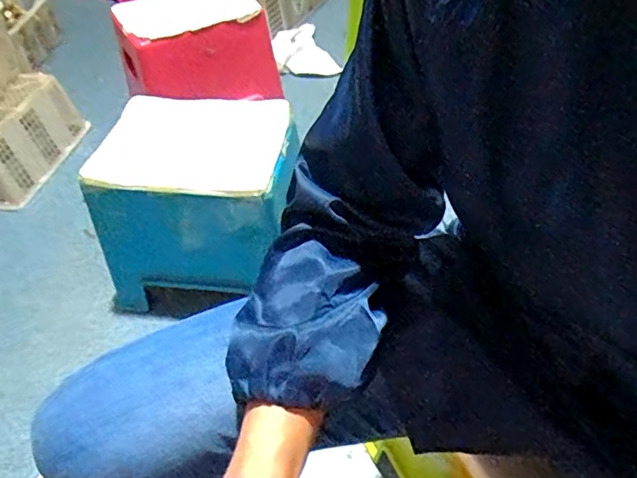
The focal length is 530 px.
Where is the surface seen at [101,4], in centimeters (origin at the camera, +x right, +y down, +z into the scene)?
(-82.2, -88.9, 202.4)

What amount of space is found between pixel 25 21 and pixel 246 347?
1.657 m

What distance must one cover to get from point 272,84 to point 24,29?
83.1 cm

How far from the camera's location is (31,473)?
81.4 cm

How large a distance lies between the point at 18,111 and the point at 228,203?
0.672m

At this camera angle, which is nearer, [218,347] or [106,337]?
[218,347]

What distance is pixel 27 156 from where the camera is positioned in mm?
1267

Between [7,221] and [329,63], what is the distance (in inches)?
41.31

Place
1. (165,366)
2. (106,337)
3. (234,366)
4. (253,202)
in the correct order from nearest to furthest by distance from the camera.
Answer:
1. (234,366)
2. (165,366)
3. (253,202)
4. (106,337)

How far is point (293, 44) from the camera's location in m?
1.611

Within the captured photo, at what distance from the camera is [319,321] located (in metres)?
0.335

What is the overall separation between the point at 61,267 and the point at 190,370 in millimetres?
835

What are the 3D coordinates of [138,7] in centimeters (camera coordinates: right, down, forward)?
(-41.9, -53.8, 124.1)

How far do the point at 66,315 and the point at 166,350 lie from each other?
74.2 cm

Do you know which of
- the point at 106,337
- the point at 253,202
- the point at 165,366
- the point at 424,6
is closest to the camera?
the point at 424,6

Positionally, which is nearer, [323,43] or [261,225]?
[261,225]

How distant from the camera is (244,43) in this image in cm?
121.2

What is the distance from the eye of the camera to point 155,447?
0.359m

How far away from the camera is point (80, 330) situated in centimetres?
101.0

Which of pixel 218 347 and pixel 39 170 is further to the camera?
pixel 39 170

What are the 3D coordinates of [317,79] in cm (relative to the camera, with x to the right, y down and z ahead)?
(-0.5, -48.8, 163.5)

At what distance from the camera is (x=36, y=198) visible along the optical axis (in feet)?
4.033

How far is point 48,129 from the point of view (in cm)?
130.8
